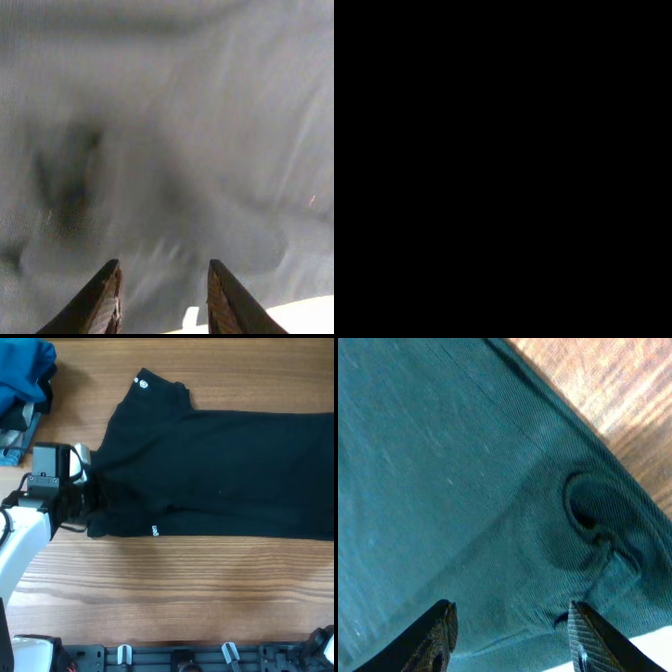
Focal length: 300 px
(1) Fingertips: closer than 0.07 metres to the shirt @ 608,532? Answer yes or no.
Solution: yes
